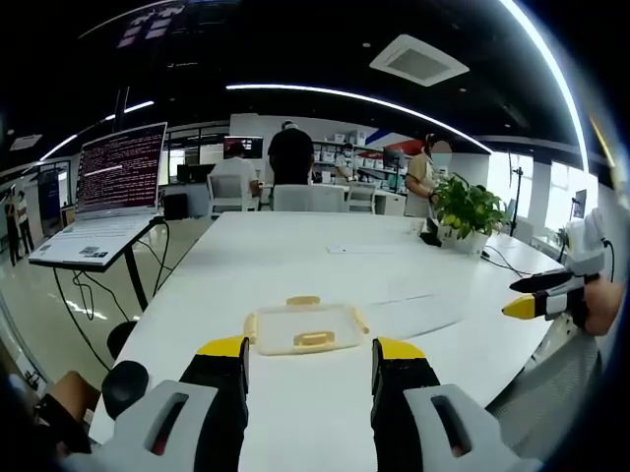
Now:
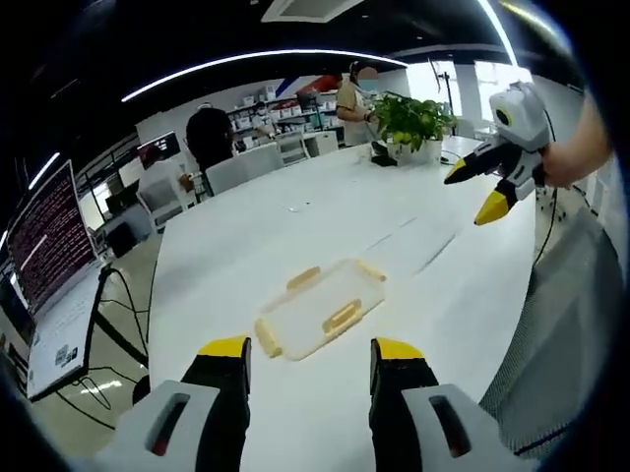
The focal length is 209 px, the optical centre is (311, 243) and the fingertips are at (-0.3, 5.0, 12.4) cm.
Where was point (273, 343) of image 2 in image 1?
[252, 333]
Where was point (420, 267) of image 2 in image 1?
[409, 336]
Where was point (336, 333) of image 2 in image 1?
[304, 350]
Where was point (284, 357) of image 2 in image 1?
[254, 347]
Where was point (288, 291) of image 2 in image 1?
[286, 306]
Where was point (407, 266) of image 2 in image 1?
[395, 330]
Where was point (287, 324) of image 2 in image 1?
[270, 327]
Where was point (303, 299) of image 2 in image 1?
[293, 316]
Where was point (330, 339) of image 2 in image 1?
[298, 353]
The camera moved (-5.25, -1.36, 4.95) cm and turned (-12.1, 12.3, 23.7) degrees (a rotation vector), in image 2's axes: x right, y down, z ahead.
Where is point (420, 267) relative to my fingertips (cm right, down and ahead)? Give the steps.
In image 1: (409, 336)
Lens distortion: too large to triangulate
Depth by eye ≈ 30.9 cm
Right of the camera ≈ 18.1 cm
Down from the camera ≈ 4.0 cm
Offset = (right, down, depth) − fingertips = (18.1, 4.0, 30.9) − (-0.3, 5.0, 12.4) = (18.4, -1.0, 18.5) cm
Between the fingers? no
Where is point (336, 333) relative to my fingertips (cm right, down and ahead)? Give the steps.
In image 1: (304, 350)
Lens distortion: small
Corrected for the turn = (304, 350) rotated by (12.1, -12.3, -23.7) degrees = (294, 304)
Parallax in x = 294 − 336 = -42 px
Pixels from centre = 294 − 311 = -17 px
Depth = (focal length × move right − pixels from centre × move ahead) ÷ parallax = (209 × (-5.25) − (-17) × 4.95) ÷ (-42) = (-1097.25 − (-84.15)) ÷ (-42) = -1013.1 ÷ (-42) = 24.1 cm
Right of the camera ≈ 3.1 cm
Down from the camera ≈ 11.2 cm
Offset = (right, down, depth) − fingertips = (3.1, 11.2, 24.1) − (-0.3, 5.0, 12.4) = (3.4, 6.2, 11.7) cm
Between the fingers? no
